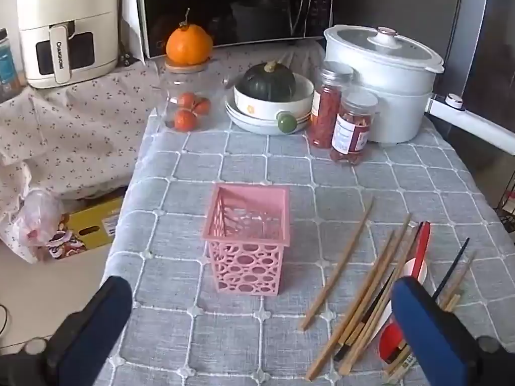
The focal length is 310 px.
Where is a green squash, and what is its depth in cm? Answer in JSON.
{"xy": [272, 83], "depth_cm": 52.4}
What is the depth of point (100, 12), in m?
0.496
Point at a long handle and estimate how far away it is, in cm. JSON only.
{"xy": [488, 130], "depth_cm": 45.0}
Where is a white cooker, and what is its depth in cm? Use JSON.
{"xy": [395, 67], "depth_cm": 43.5}
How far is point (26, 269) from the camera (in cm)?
65.1
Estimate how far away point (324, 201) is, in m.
0.442
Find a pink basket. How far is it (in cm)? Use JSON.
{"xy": [247, 258], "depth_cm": 28.8}
